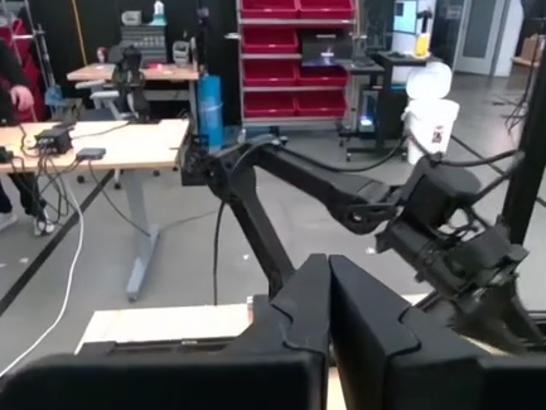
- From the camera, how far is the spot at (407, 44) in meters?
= 3.76
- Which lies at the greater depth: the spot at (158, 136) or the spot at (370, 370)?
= spot at (158, 136)
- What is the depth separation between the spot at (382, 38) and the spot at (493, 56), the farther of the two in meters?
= 1.45
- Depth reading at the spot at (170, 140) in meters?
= 2.19
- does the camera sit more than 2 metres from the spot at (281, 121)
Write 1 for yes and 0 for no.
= 1
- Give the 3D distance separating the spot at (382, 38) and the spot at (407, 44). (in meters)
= 0.50
